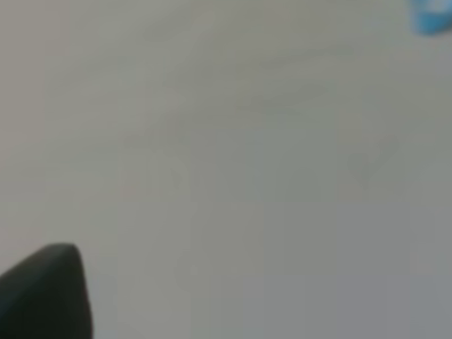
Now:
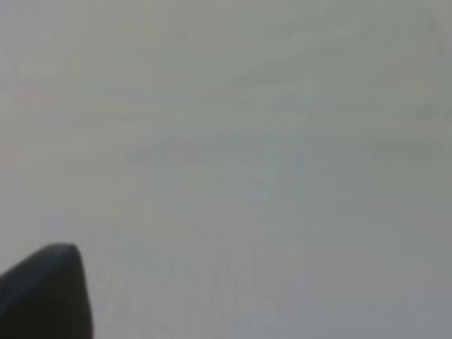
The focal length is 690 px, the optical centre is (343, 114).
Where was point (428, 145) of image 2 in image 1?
[284, 95]
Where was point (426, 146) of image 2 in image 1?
[282, 97]
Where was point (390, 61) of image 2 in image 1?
[225, 17]
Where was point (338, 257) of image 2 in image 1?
[219, 236]
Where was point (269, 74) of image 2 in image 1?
[97, 64]
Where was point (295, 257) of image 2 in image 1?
[173, 249]
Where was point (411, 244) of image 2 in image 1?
[290, 201]
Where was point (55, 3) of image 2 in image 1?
out of view
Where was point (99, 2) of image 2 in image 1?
out of view
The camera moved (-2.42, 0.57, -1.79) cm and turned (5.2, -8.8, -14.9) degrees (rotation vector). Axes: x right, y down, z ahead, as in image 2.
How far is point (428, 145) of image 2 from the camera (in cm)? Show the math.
Same point in image 1: (284, 95)
Lens distortion: small
Without the rotation = (284, 95) rotated by (-5.2, 8.8, 14.9) degrees = (388, 156)
Disparity in x = 388 - 428 = -40 px
Pixels from centre = 388 - 343 = 45 px
Depth = (focal length · move right - pixels from centre · move ahead) / disparity = (690 · (-2.42) - 45 · (-1.79)) / (-40) = (-1669.8 - (-80.55)) / (-40) = -1589.25 / (-40) = 39.7 cm
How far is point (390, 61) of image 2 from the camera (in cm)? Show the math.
Same point in image 1: (225, 17)
Lens distortion: small
Without the rotation = (225, 17) rotated by (-5.2, 8.8, 14.9) degrees = (352, 68)
Disparity in x = 352 - 390 = -38 px
Pixels from centre = 352 - 343 = 9 px
Depth = (focal length · move right - pixels from centre · move ahead) / disparity = (690 · (-2.42) - 9 · (-1.79)) / (-38) = (-1669.8 - (-16.11)) / (-38) = -1653.69 / (-38) = 43.5 cm
